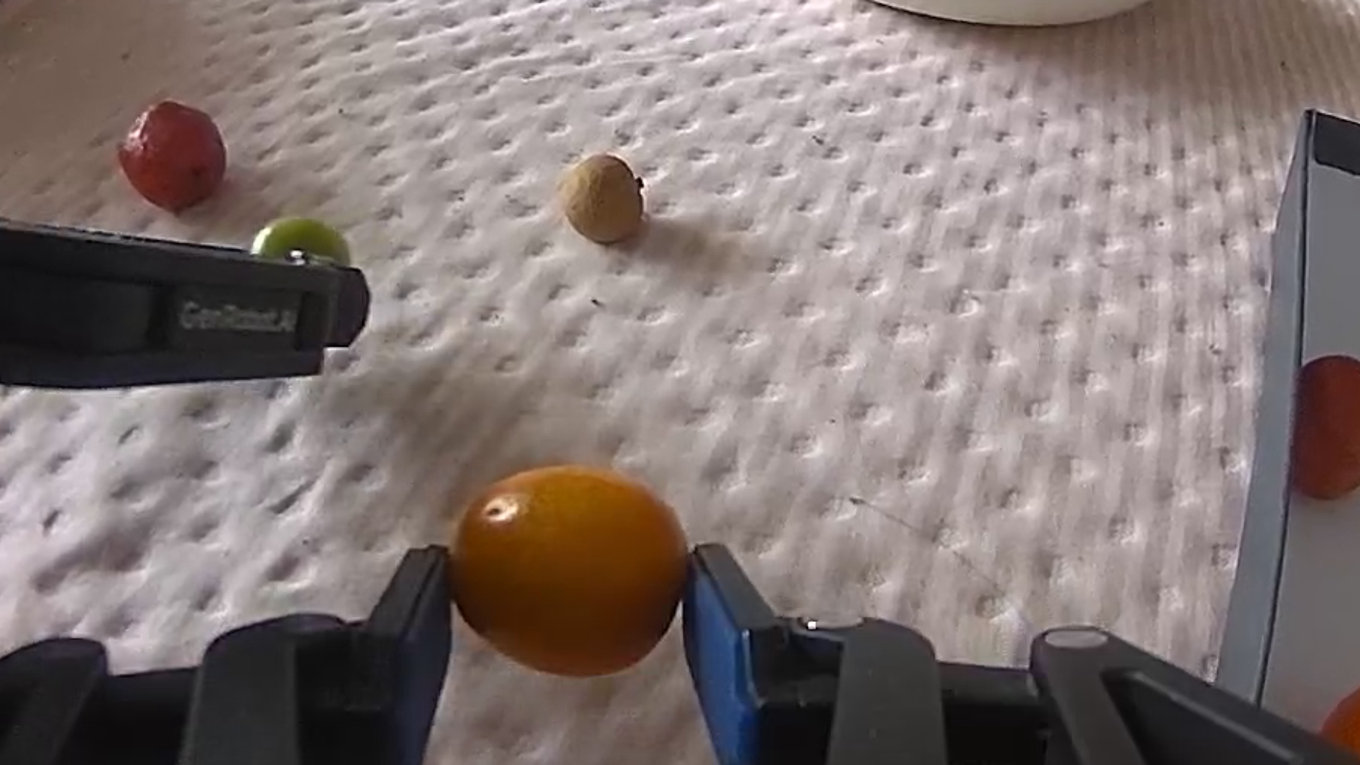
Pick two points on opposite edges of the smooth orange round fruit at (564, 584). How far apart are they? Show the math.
Actual size ≈ 2.5 cm
Endpoints: (551, 675), (581, 467)
Apparent size = √((581 - 551)² + (675 - 467)²) = 210 px
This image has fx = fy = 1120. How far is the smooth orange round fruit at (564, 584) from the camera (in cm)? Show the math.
Depth = focal length × actual size / apparent size = 1120 × 2.5 / 210 = 13.3 cm
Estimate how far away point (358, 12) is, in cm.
44.3
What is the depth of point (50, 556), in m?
0.235
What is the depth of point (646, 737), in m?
0.193
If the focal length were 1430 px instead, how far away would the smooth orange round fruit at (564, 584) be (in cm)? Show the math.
Depth = focal length × actual size / apparent size = 1430 × 2.5 / 210 = 17.0 cm
